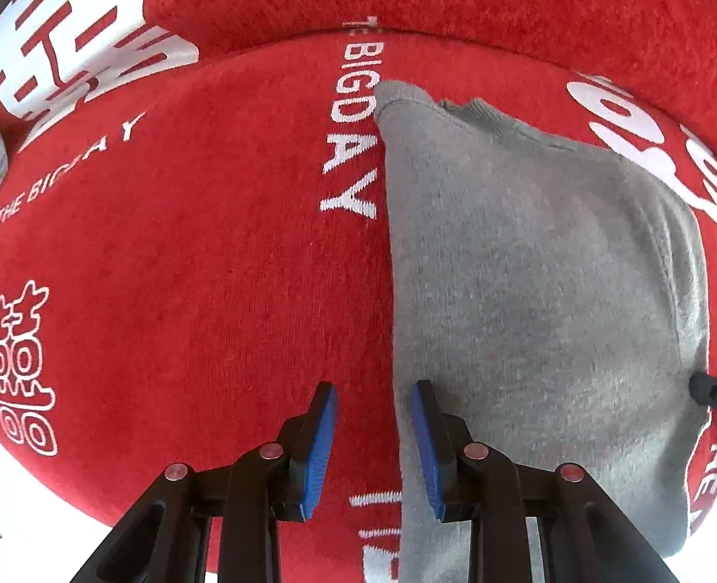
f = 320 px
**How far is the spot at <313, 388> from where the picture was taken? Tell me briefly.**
In this image, the depth of the spot at <313, 388> is roughly 16.0 cm.

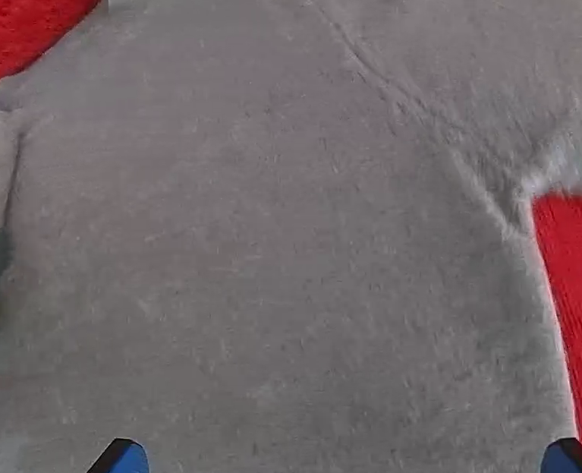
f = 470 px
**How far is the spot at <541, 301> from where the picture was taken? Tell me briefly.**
In this image, the depth of the spot at <541, 301> is roughly 11.8 cm.

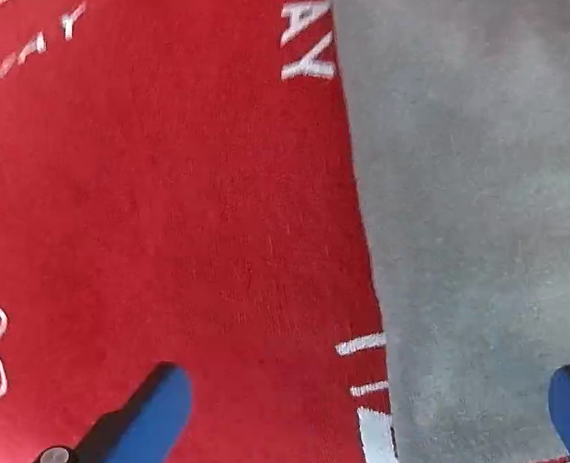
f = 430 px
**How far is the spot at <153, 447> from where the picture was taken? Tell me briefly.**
In this image, the depth of the spot at <153, 447> is roughly 9.5 cm.

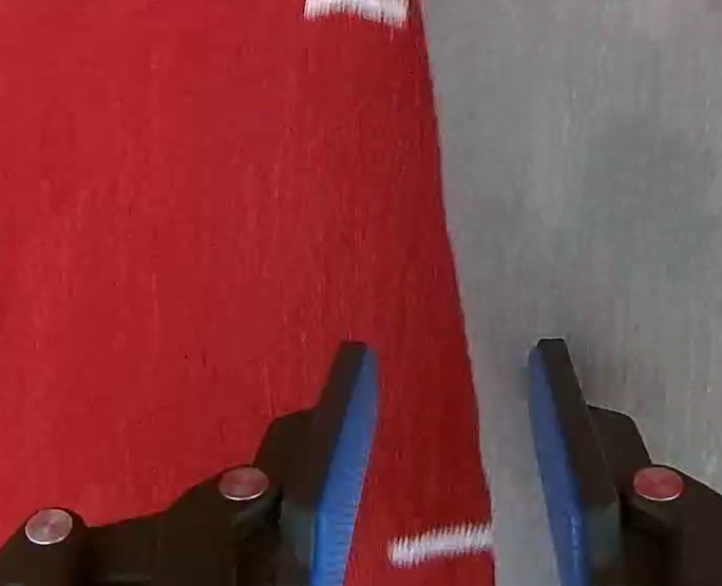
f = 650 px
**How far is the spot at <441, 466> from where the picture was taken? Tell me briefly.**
In this image, the depth of the spot at <441, 466> is roughly 17.6 cm.

